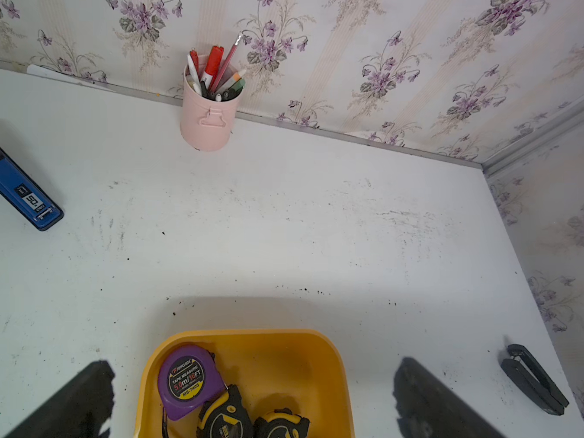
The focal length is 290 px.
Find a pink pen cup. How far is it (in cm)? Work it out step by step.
Position in the image: (208, 117)
Opposite edges: (182, 105), (234, 119)
Apparent size = √((234 − 182)² + (119 − 105)²) = 54 px
True size ≈ 8.4 cm
Depth = focal length × true size ÷ apparent size = 290 × 8.4 ÷ 54 = 45.1 cm
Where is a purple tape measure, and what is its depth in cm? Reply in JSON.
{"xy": [191, 382], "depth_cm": 34.2}
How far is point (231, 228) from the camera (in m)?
0.48
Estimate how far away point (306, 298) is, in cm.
46.4
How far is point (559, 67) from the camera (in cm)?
54.3
